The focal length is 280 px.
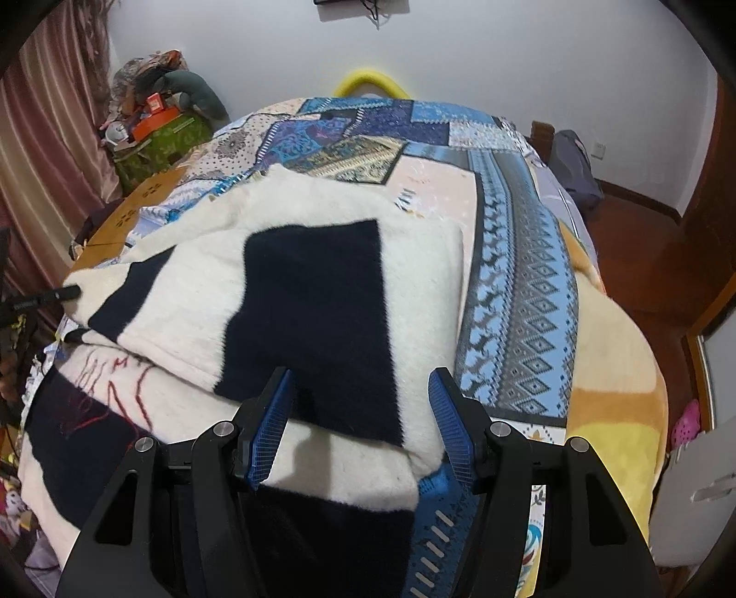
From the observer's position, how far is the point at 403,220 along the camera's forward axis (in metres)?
0.197

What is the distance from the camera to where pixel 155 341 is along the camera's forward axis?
15.4 cm

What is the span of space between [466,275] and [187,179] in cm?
66.7

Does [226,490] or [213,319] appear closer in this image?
[226,490]

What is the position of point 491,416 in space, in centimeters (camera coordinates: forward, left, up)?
(15.4, -8.2, -6.9)

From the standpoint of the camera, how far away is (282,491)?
11.6 cm

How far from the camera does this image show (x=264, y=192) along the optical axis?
0.259 metres

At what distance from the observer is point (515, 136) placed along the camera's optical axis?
472 millimetres

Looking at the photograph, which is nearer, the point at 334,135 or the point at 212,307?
the point at 212,307

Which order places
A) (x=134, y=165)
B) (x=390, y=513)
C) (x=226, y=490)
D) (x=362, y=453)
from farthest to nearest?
(x=134, y=165) → (x=362, y=453) → (x=390, y=513) → (x=226, y=490)

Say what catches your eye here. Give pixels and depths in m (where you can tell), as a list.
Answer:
- white chair (699,497)
- sweater (313,294): 0.170 m

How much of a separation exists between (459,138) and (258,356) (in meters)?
0.486

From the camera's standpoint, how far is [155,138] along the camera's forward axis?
1.004 m

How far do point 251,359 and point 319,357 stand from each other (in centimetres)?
3.9

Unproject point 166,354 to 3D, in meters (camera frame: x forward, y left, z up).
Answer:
(0.149, 0.123, -0.031)

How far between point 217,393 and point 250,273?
86mm

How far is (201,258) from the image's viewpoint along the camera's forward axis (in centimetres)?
20.8

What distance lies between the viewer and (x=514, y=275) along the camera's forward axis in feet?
0.616
